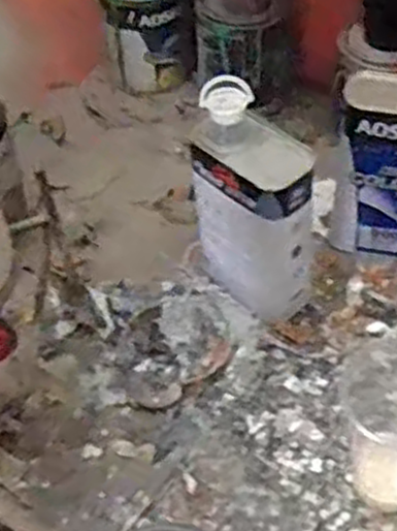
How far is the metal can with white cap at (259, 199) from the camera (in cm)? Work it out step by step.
Edge pixels: (249, 86), (249, 310)
Real size ≈ 20.4 cm
Apparent size = 310 - 86 = 224 px
Focal length ≈ 820 px
Depth = focal length · real size / apparent size = 820 · 20.4 / 224 = 74.7 cm
